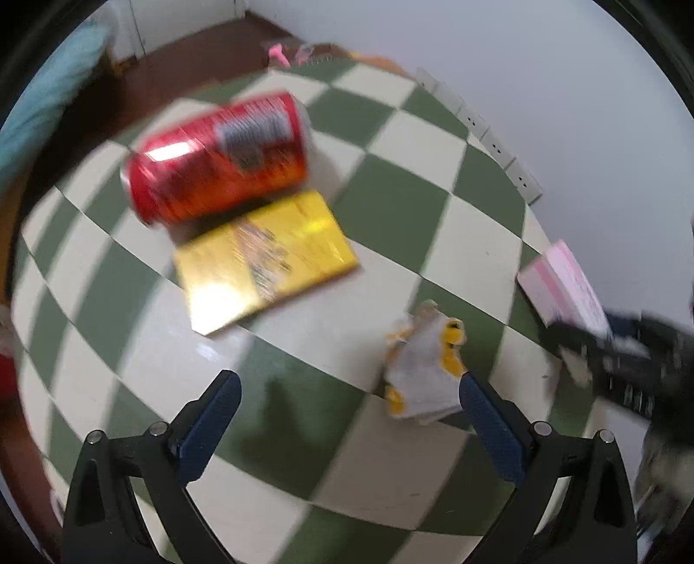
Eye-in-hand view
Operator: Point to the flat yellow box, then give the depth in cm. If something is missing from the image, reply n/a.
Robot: (265, 260), 16 cm
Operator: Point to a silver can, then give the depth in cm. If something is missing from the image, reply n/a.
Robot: n/a
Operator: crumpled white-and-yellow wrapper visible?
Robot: Yes
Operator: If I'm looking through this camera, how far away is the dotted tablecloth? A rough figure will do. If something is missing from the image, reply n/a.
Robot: n/a
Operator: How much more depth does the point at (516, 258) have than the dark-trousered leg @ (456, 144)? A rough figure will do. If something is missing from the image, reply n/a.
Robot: n/a
